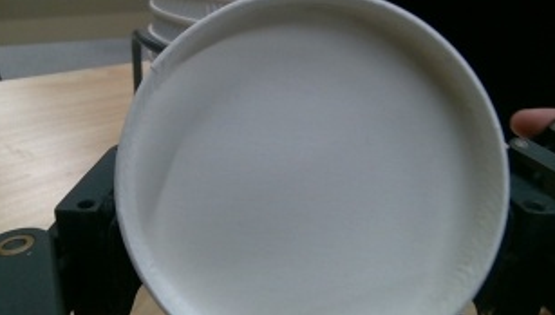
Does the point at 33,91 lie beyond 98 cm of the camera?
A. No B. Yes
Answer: A. No
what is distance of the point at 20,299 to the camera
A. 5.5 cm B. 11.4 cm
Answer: A. 5.5 cm
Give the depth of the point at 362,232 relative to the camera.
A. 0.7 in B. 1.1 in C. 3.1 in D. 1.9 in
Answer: C. 3.1 in
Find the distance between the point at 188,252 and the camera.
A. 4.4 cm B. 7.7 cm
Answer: B. 7.7 cm
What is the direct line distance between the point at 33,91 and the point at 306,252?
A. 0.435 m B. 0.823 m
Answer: A. 0.435 m
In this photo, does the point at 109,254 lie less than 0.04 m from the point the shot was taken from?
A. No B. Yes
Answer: A. No
